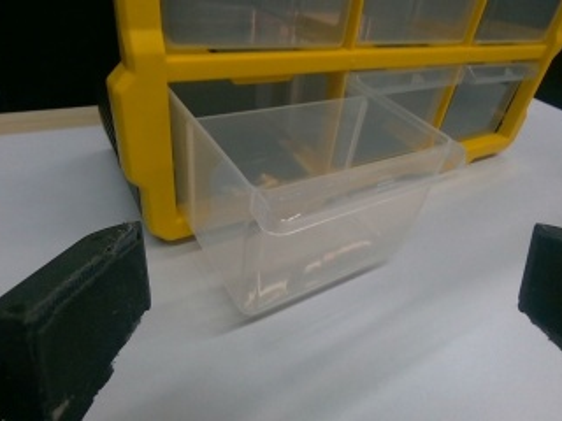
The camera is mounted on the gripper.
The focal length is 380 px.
Tell me the distance between the camera and the surface at x=267, y=39.
Options: 0.215 metres | 0.133 metres
=> 0.215 metres
For this image, determine the depth of the pulled-out drawer at x=315, y=192.
Options: 0.281 metres | 0.146 metres
=> 0.146 metres
Along the optical axis, what's the offset from the surface at x=367, y=211 to the surface at x=406, y=272?
Options: 0.021 metres | 0.069 metres | 0.038 metres
=> 0.069 metres
For the log: distance between the surface at x=376, y=234 and the pulled-out drawer at x=315, y=192?
Options: 0.166 metres | 0.082 metres | 0.116 metres
=> 0.082 metres
In this picture, how far from the camera is the surface at x=155, y=318?
Options: 1.047 metres | 0.366 metres | 0.216 metres | 0.619 metres
=> 0.216 metres
Work out whether the surface at x=513, y=256 or the surface at x=376, y=234 is the more distant one.
Options: the surface at x=376, y=234 | the surface at x=513, y=256
=> the surface at x=513, y=256
